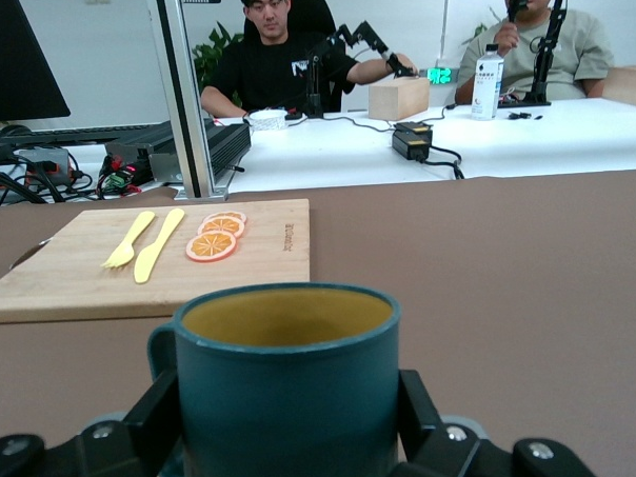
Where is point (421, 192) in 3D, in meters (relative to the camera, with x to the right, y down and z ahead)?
(0.160, -0.071, 0.632)

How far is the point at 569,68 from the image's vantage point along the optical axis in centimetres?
143.5

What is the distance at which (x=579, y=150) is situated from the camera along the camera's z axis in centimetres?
81.8

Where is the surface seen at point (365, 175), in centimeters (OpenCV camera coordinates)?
(8.6, -11.3, 73.7)

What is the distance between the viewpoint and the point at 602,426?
25.7 cm

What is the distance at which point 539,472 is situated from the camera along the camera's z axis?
92 millimetres

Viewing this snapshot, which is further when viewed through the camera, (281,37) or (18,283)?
(281,37)

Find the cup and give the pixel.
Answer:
(287, 344)

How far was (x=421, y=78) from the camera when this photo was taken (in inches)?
47.78

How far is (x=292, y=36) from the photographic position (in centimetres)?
169.3

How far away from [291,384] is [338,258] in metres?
0.36

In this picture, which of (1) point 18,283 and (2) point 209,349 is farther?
(1) point 18,283

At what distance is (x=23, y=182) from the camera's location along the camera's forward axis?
72.7 cm

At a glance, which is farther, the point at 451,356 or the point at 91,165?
the point at 91,165

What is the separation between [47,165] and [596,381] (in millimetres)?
891

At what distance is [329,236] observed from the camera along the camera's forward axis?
51.3 centimetres

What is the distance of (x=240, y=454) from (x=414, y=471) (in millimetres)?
47

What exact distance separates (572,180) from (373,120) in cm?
62.3
